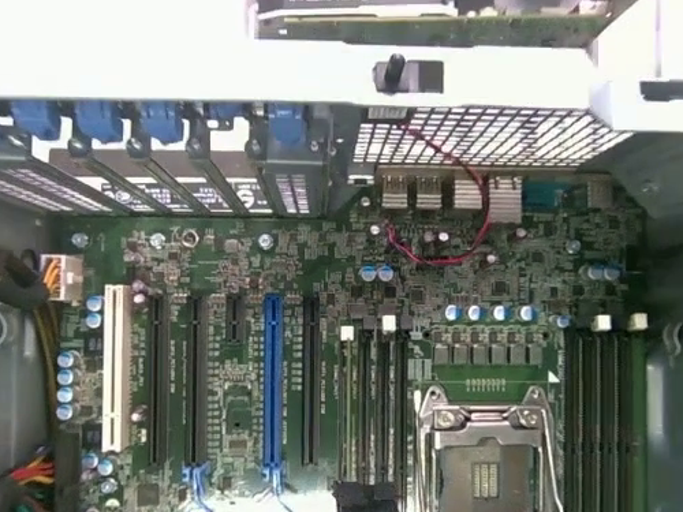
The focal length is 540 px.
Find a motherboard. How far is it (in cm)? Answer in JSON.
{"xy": [254, 365], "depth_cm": 29.4}
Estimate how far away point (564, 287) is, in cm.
30.1
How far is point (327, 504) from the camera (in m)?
0.293
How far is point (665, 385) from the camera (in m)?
0.291
